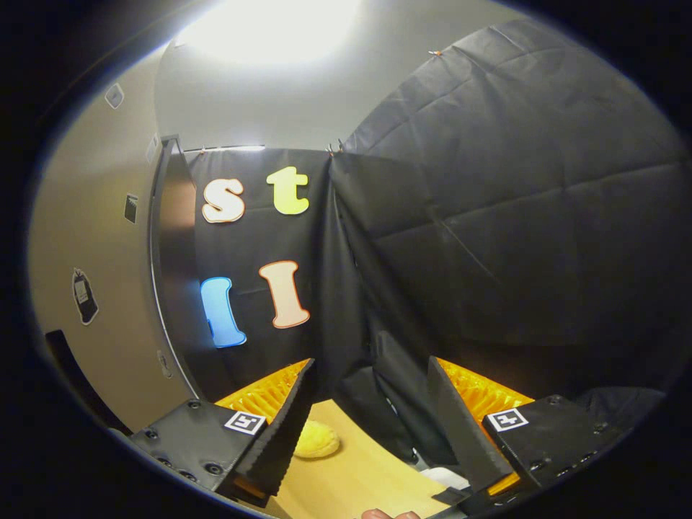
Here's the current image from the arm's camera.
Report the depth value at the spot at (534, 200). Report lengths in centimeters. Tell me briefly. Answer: The spot at (534, 200) sits about 28.5 cm away.
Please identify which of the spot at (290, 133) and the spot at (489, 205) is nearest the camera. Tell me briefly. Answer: Should be the spot at (489, 205).
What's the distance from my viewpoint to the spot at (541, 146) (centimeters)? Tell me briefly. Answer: Roughly 23.8 cm from the viewpoint.
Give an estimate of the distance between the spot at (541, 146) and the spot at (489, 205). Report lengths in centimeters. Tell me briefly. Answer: Roughly 18.0 cm in a straight line.
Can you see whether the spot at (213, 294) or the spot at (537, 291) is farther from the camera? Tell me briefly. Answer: That would be the spot at (213, 294).
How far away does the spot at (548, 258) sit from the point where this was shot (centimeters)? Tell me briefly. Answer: Its depth is about 27.8 cm.
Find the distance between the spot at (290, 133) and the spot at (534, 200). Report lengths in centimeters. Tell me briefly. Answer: Around 121.8 cm.
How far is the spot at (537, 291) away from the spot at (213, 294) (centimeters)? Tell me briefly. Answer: Around 93.3 cm, point to point.
